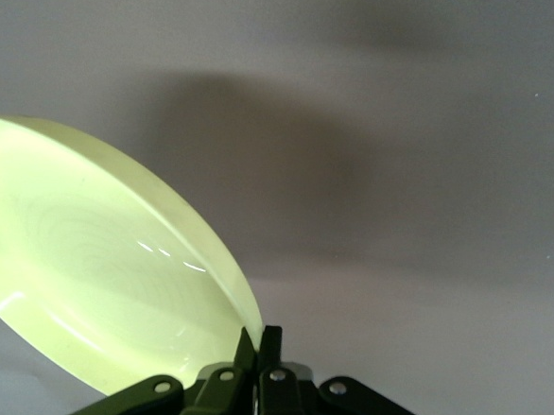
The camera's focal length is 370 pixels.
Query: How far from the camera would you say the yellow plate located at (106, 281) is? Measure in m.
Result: 0.187 m
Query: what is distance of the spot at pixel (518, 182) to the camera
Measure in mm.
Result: 254 mm
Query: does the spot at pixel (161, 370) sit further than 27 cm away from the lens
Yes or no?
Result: no
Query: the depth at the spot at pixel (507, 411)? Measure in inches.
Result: 15.3 in
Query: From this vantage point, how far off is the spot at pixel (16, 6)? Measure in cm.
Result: 26.6 cm
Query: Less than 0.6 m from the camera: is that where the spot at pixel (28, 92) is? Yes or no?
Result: yes
